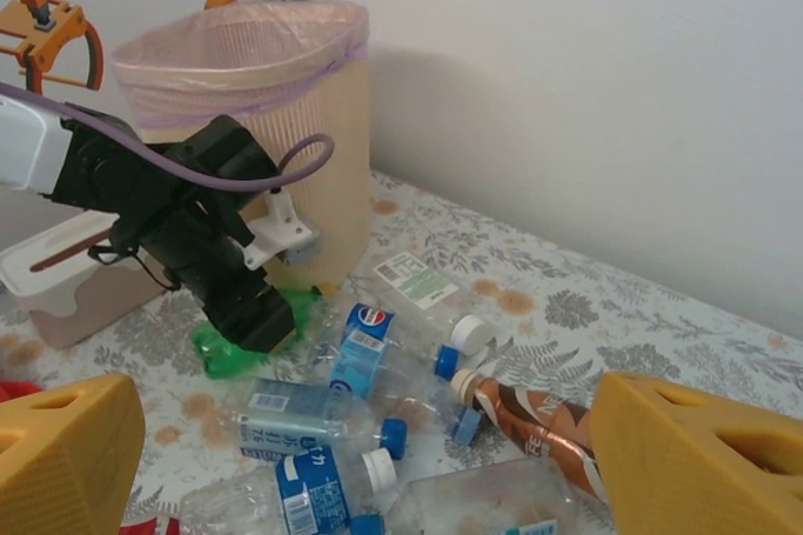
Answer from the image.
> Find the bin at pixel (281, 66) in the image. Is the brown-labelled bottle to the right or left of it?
Right.
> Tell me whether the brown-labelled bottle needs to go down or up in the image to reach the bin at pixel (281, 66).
Up.
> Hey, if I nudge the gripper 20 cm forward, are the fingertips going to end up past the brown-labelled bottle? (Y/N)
N.
